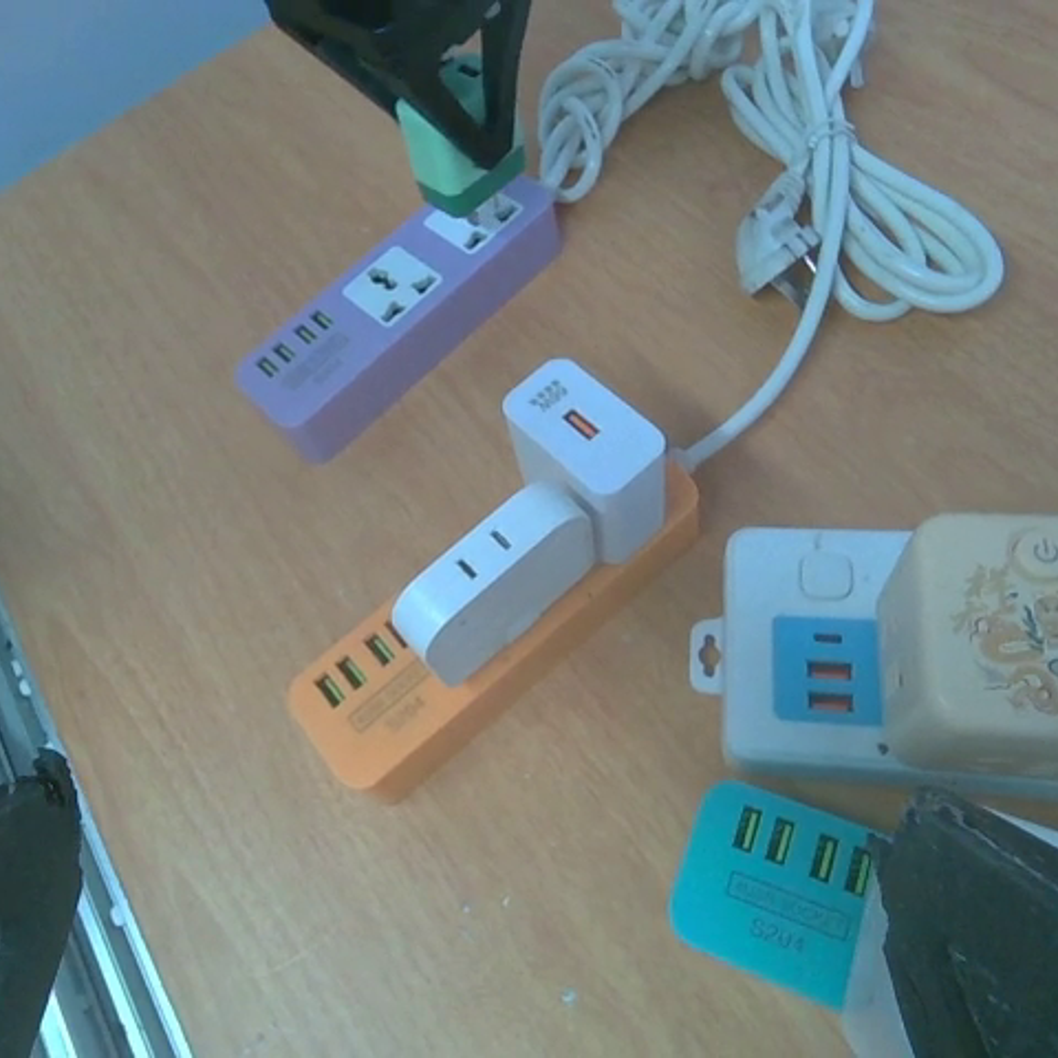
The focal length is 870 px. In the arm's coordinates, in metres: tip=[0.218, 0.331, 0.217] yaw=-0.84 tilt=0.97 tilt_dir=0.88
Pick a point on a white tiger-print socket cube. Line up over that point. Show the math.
White tiger-print socket cube: at (1032, 640)
Where the gripper would land: (615, 940)
Error right in the image ~ 0.107 m
Error up in the image ~ 0.058 m
Image right, in the arm's axes = (cos(yaw), sin(yaw)) = (cos(-0.84), sin(-0.84)) = (0.667, -0.745)
Image up, in the arm's axes = (-sin(yaw), cos(yaw)) = (0.745, 0.667)
Move = error right * image right + error up * image up = 0.107 * (0.667, -0.745) + 0.058 * (0.745, 0.667) = (0.115, -0.041) m
Goal = tip + move = (0.218, 0.331) + (0.115, -0.041) = (0.333, 0.290) m
Distance to move = sqrt(0.115**2 + (-0.041)**2) = 0.122 m
Lined up before the move (within 0.02 m)? 0.122 >= 0.02, so no
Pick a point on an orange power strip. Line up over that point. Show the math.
Orange power strip: at (380, 717)
Where the gripper would land: (615, 940)
Error right in the image ~ -0.072 m
Error up in the image ~ 0.066 m
Image right, in the arm's axes = (cos(yaw), sin(yaw)) = (cos(-0.84), sin(-0.84)) = (0.667, -0.745)
Image up, in the arm's axes = (-sin(yaw), cos(yaw)) = (0.745, 0.667)
Move = error right * image right + error up * image up = -0.072 * (0.667, -0.745) + 0.066 * (0.745, 0.667) = (0.001, 0.098) m
Goal = tip + move = (0.218, 0.331) + (0.001, 0.098) = (0.219, 0.429) m
Distance to move = sqrt(0.001**2 + 0.098**2) = 0.098 m
Lined up before the move (within 0.02 m)? 0.098 >= 0.02, so no
